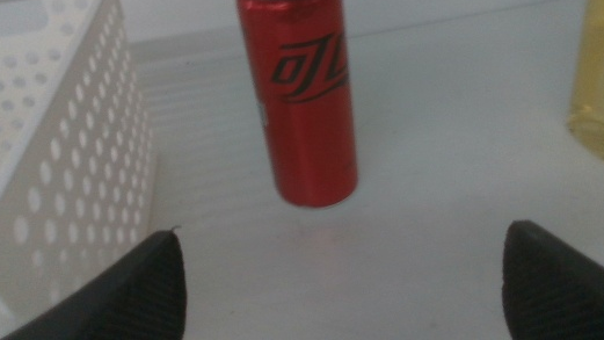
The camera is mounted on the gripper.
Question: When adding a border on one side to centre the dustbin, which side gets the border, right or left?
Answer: Left

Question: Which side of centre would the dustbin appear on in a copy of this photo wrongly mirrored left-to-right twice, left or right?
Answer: Left

